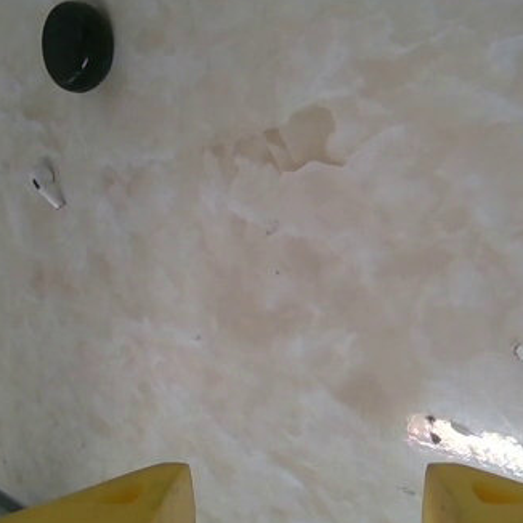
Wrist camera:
**Question:** Does the small white stemmed earbud at <42, 177> lie on the left-hand or right-hand side of the gripper?
**Answer:** Left

**Question:** Forward distance along the gripper's axis, fingertips to the small white stemmed earbud at <42, 177>? Use inches. Round it.
**Answer:** Approx. 13 inches

